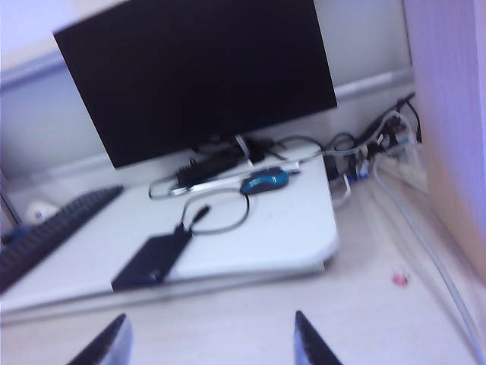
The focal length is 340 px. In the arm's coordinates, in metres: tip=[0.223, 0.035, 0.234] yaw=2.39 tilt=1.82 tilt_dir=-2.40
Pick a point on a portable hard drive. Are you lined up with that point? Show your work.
Portable hard drive: pixel (153, 261)
Where the gripper would land if it went straight down: below the image
Offset right in the image ~ -0.186 m
Offset up in the image ~ 0.369 m
Image right, in the arm's axes = (cos(yaw), sin(yaw)) = (cos(2.39), sin(2.39)) = (-0.731, 0.683)
Image up, in the arm's axes = (-sin(yaw), cos(yaw)) = (-0.683, -0.731)
Move = offset right * image right + offset up * image up = -0.186 * (-0.731, 0.683) + 0.369 * (-0.683, -0.731) = (-0.116, -0.397) m
New position = tip + move = (0.223, 0.035) + (-0.116, -0.397) = (0.107, -0.362) m
Length of the move = sqrt((-0.116)**2 + (-0.397)**2) = 0.414 m
Lined up (within 0.02 m)? 0.414 >= 0.02, so no
